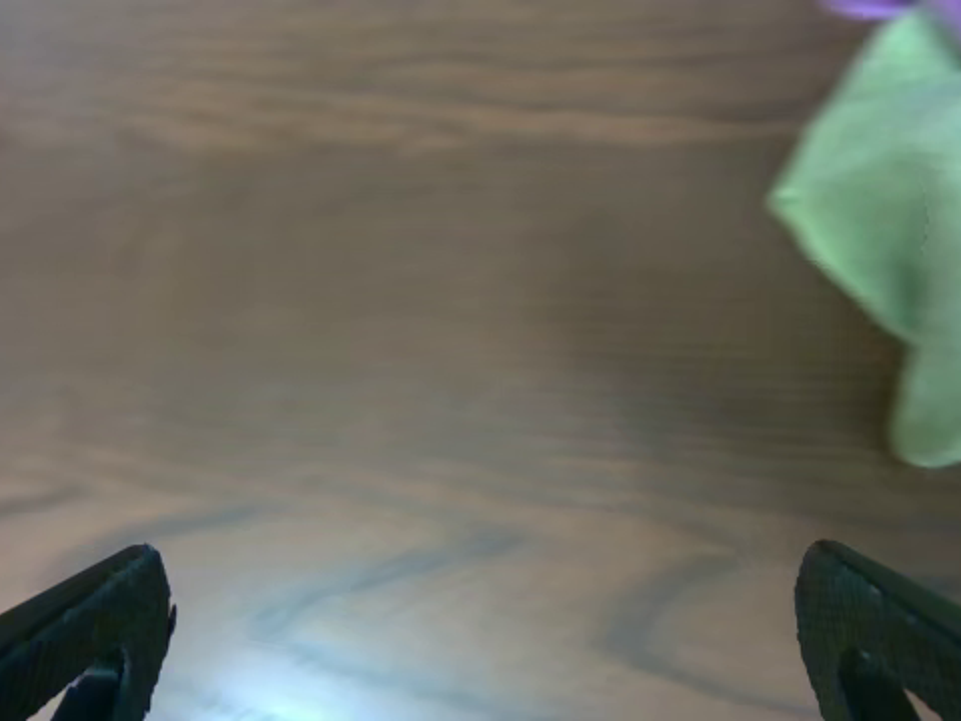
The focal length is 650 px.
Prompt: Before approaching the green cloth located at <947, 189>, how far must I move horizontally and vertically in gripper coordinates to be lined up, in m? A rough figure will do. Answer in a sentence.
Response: To line the gripper up with the green cloth located at <947, 189> in its own frame, it should move 0.16 m right and 0.03 m up.

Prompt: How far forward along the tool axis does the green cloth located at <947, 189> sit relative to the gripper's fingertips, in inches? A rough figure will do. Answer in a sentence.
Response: The remaining forward travel before the fingers are even with the green cloth located at <947, 189> is 6 in.

